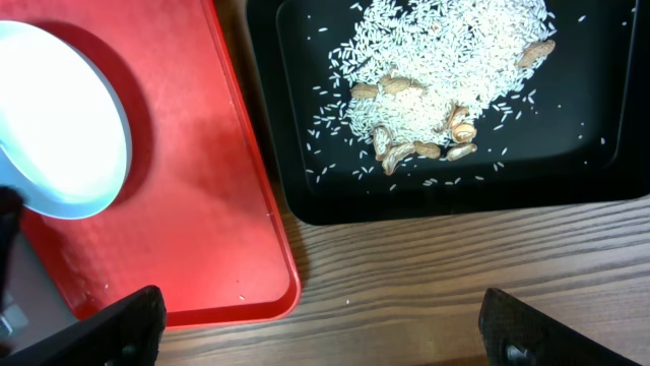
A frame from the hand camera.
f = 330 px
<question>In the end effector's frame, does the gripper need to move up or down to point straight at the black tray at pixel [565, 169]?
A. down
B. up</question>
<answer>A</answer>
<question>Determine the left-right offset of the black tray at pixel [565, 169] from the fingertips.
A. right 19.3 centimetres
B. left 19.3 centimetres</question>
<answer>A</answer>
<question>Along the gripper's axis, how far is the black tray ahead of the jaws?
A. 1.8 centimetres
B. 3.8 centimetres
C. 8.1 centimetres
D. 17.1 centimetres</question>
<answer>D</answer>
